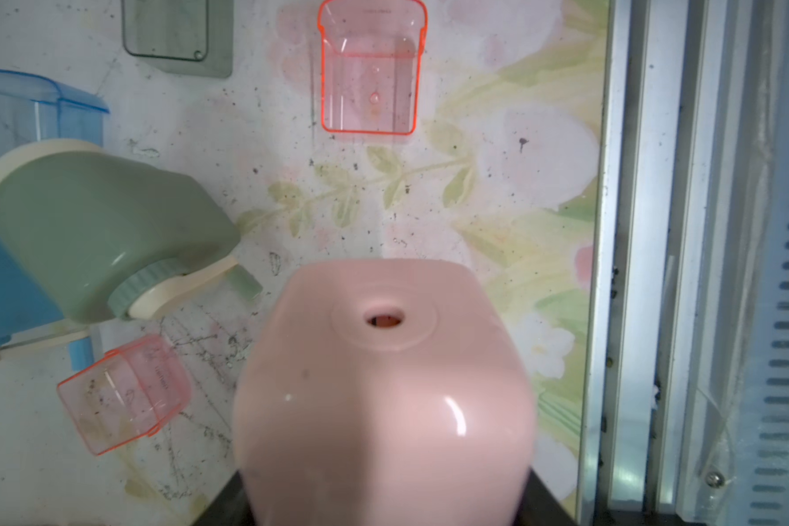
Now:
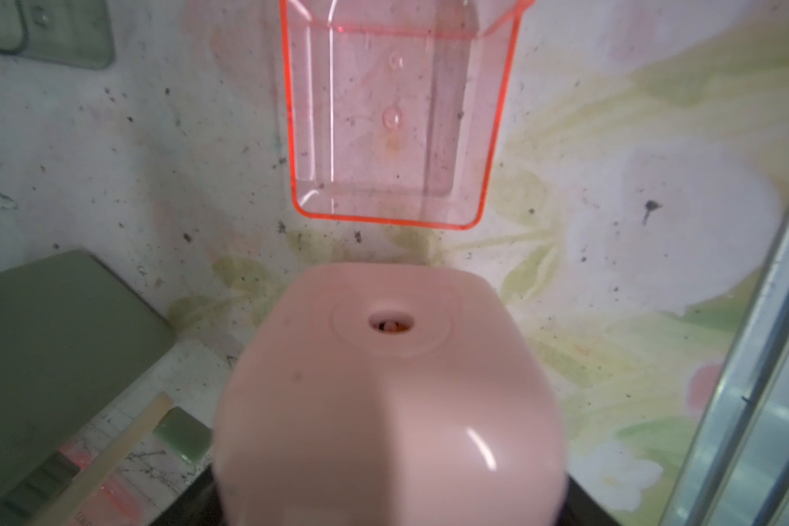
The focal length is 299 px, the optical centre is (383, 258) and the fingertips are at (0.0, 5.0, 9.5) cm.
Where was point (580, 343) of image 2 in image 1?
[497, 233]
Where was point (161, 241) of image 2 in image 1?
[239, 174]
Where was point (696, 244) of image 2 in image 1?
[554, 163]
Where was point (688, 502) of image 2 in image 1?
[600, 368]
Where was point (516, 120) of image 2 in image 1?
[440, 96]
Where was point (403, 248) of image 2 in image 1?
[382, 172]
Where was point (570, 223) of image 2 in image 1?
[478, 153]
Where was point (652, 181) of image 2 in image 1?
[520, 127]
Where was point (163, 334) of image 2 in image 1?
[233, 238]
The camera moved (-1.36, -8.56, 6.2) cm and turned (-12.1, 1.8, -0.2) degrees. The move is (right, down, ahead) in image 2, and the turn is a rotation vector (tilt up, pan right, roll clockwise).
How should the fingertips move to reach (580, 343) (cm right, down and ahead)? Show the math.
Match in image 1: (497, 233)
Lens distortion: small
Without the rotation = (497, 233) rotated by (12.1, -1.8, 0.2) degrees = (491, 168)
Shift in y = 168 − 343 = -175 px
Pixels from centre = 168 − 258 = -90 px
Depth = (focal length × move down − pixels from centre × move ahead) ÷ shift = (299 × (-8.56) − (-90) × 6.2) ÷ (-175) = (-2559.44 − (-558)) ÷ (-175) = -2001.44 ÷ (-175) = 11.4 cm
Right of the camera = (x − centre x) × depth ÷ focal length = (580 − 383) × 11.4 ÷ 299 = 7.5 cm
Down from the camera = (y − centre y) × depth ÷ focal length = (343 − 258) × 11.4 ÷ 299 = 3.2 cm
From the fingertips = (right, down, depth) − fingertips = (7.5, 3.2, 11.4) − (0.0, 5.0, 9.5) = (7.5, -1.8, 1.9) cm
If I closed now, would that point be between the fingertips? no
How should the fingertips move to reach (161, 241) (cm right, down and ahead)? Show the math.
Match in image 1: (239, 174)
Lens distortion: small
Without the rotation = (239, 174) rotated by (12.1, -1.8, 0.2) degrees = (214, 98)
Shift in y = 98 − 241 = -143 px
Pixels from centre = 98 − 258 = -160 px
Depth = (focal length × move down − pixels from centre × move ahead) ÷ shift = (299 × (-8.56) − (-160) × 6.2) ÷ (-143) = (-2559.44 − (-992)) ÷ (-143) = -1567.44 ÷ (-143) = 11.0 cm
Right of the camera = (x − centre x) × depth ÷ focal length = (161 − 383) × 11.0 ÷ 299 = -8.2 cm
Down from the camera = (y − centre y) × depth ÷ focal length = (241 − 258) × 11.0 ÷ 299 = -0.6 cm
From the fingertips = (right, down, depth) − fingertips = (-8.2, -0.6, 11.0) − (0.0, 5.0, 9.5) = (-8.2, -5.6, 1.5) cm
If I closed now, would that point be between the fingertips? no
